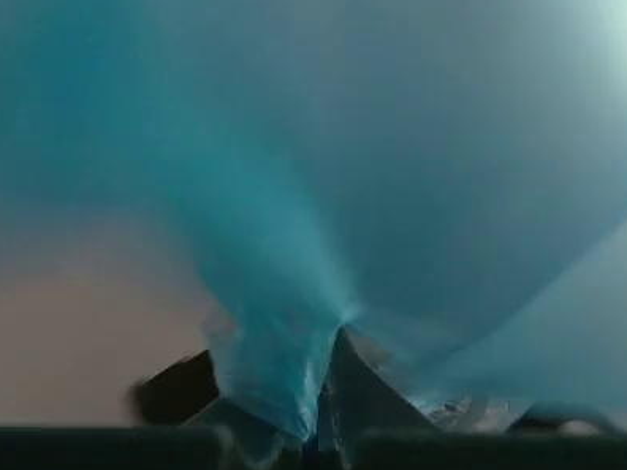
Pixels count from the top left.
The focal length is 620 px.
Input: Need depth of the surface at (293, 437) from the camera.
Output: roughly 7.7 centimeters
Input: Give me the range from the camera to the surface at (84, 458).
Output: roughly 3.3 centimeters
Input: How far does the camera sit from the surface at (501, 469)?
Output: roughly 3.3 centimeters
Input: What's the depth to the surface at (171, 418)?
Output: roughly 44.1 centimeters
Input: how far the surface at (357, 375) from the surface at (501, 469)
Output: roughly 7.3 centimeters
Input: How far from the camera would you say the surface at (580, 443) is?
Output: roughly 3.4 centimeters
